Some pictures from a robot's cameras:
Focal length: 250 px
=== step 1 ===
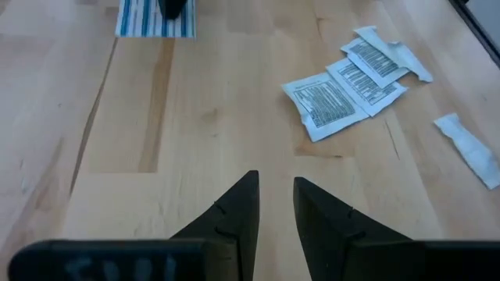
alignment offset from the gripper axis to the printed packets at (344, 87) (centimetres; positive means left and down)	[-6.4, -2.8]
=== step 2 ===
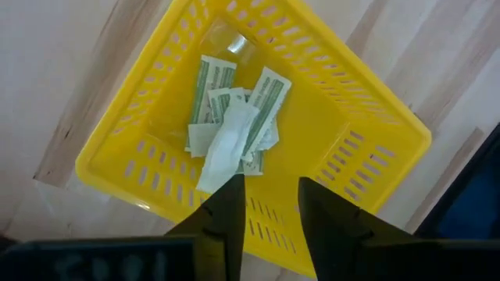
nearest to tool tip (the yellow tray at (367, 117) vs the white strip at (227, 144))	white strip
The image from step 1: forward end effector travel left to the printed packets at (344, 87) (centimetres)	11.1
